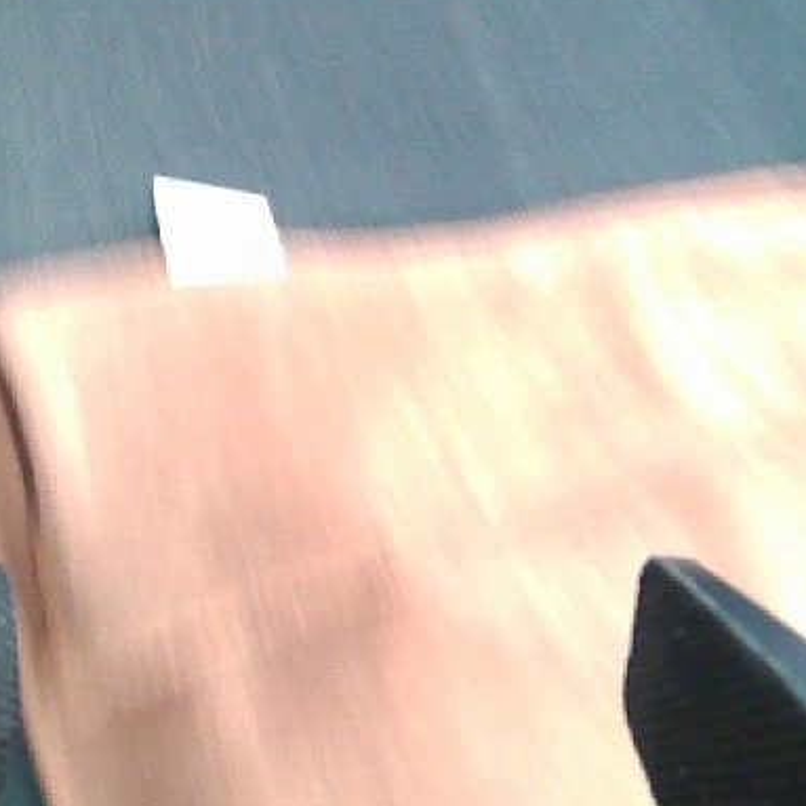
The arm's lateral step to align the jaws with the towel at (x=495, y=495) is 3.8 centimeters to the right.
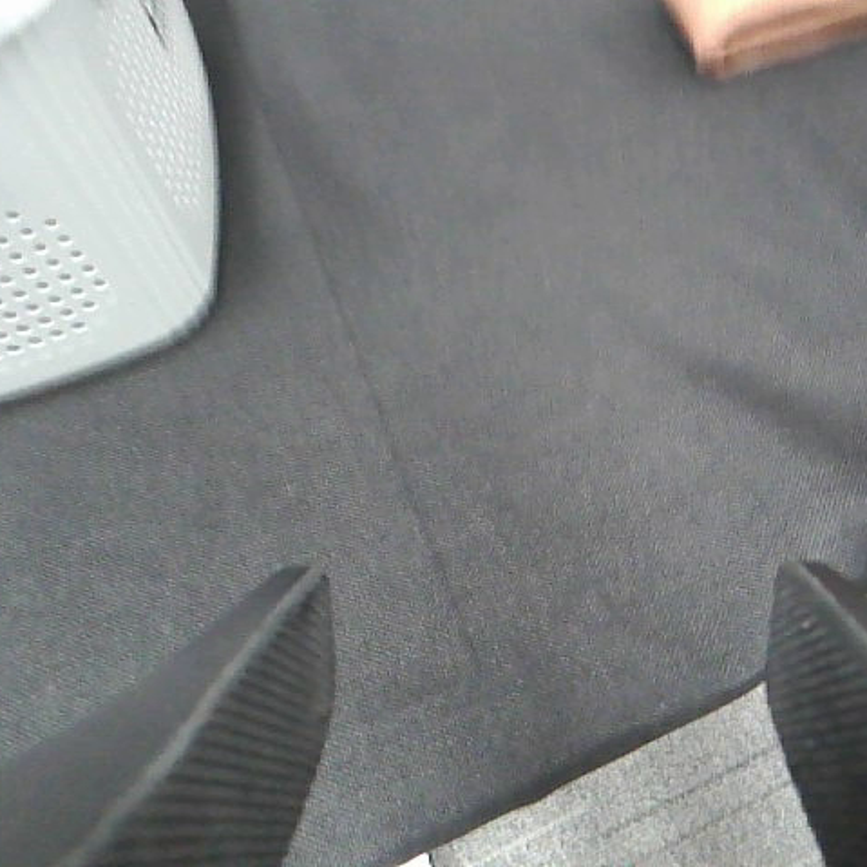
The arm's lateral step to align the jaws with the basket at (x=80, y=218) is 17.4 centimeters to the left.
